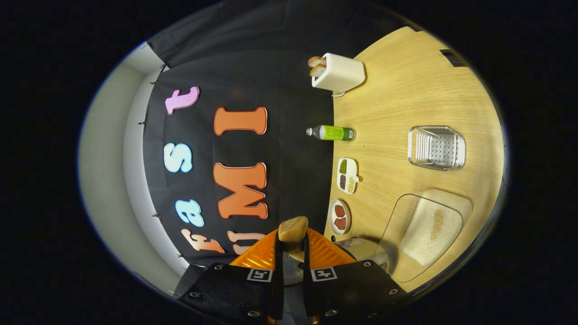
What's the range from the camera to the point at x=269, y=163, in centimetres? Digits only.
78.2
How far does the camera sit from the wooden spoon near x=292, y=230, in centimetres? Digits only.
10.4
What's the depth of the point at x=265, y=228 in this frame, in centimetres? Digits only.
84.6
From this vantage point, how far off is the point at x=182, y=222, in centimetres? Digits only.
75.0
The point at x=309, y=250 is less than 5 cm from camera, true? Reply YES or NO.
NO
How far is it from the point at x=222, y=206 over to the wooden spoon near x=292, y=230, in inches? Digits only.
32.0
